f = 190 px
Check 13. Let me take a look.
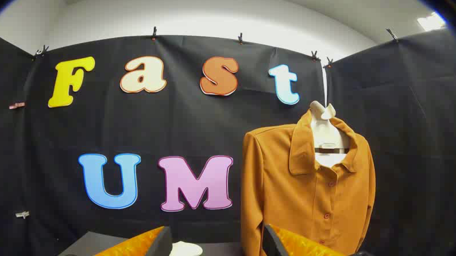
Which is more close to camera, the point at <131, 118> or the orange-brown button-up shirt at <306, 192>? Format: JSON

{"estimate": "orange-brown button-up shirt at <306, 192>"}

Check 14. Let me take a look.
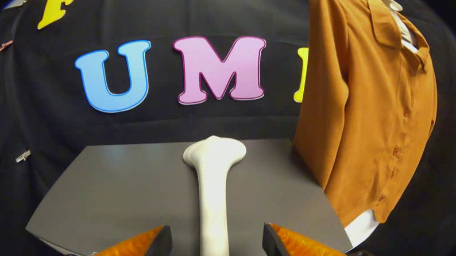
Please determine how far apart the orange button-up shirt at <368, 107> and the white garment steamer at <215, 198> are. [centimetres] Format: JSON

{"estimate_cm": 28.1}

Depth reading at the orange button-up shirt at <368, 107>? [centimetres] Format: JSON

{"estimate_cm": 23.7}

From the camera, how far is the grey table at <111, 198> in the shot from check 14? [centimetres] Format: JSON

{"estimate_cm": 24.5}

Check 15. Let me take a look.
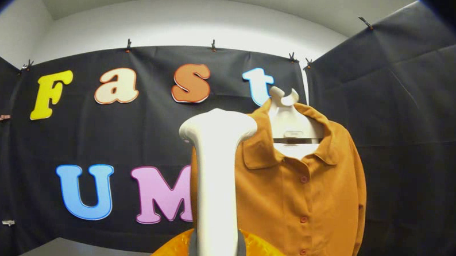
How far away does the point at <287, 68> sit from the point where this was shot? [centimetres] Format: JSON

{"estimate_cm": 124.8}

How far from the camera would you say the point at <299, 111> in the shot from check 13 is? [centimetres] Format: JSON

{"estimate_cm": 111.2}

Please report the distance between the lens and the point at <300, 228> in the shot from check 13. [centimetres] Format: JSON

{"estimate_cm": 35.9}

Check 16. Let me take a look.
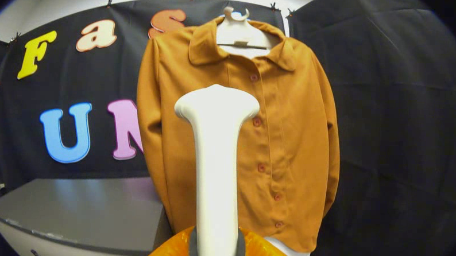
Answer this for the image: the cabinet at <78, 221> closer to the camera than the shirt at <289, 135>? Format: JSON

{"estimate": true}

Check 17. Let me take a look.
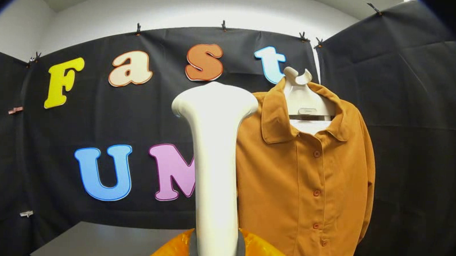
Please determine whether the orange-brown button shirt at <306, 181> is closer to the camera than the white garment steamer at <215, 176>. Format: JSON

{"estimate": false}

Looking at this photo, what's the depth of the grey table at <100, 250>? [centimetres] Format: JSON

{"estimate_cm": 29.5}

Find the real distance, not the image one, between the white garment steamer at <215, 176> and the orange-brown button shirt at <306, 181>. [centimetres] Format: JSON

{"estimate_cm": 31.6}

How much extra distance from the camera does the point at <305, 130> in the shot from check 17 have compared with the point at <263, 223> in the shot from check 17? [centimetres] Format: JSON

{"estimate_cm": 6.0}

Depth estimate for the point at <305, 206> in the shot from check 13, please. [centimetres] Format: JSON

{"estimate_cm": 37.4}

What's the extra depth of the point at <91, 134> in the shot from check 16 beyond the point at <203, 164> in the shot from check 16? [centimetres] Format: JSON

{"estimate_cm": 58.9}

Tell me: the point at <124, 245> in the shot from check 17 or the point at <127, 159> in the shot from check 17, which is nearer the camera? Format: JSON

{"estimate": "point at <124, 245> in the shot from check 17"}

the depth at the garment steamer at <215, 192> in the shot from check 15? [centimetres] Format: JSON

{"estimate_cm": 11.9}

